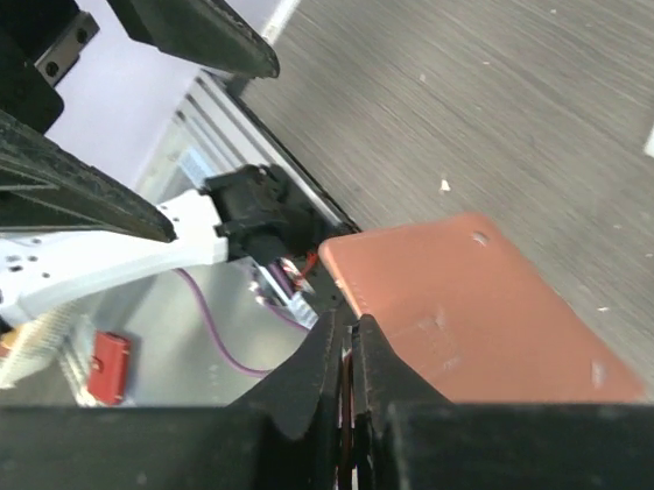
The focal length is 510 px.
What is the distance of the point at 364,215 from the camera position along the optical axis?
0.570 m

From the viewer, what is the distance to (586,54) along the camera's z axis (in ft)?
1.443

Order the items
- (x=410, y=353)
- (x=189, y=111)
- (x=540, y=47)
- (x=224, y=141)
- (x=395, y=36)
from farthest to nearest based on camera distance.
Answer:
(x=189, y=111) → (x=224, y=141) → (x=395, y=36) → (x=540, y=47) → (x=410, y=353)

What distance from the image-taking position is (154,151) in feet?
2.640

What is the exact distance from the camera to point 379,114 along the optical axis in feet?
1.859

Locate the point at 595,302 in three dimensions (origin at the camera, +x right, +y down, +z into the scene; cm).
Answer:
(23.3, 5.0, 42.3)

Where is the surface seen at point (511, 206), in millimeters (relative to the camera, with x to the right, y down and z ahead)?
(176, -37, 472)

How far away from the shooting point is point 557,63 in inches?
17.87

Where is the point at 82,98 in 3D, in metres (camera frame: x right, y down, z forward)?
(-0.317, -0.190, 0.675)

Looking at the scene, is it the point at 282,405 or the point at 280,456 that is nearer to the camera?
the point at 280,456

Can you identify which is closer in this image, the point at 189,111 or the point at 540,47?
the point at 540,47

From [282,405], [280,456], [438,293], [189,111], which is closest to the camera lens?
[280,456]

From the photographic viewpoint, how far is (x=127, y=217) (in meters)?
0.166

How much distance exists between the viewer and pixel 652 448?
0.031 m

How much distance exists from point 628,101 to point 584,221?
0.107 m

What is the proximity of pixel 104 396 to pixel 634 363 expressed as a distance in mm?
742

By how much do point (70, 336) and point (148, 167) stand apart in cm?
35.3

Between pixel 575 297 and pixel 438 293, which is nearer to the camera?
pixel 438 293

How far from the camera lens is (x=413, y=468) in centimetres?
3.1

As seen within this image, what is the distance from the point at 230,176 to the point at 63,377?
2.166 feet

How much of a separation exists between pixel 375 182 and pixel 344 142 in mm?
66

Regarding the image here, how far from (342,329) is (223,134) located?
635 mm

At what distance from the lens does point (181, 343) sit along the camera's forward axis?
2.433ft
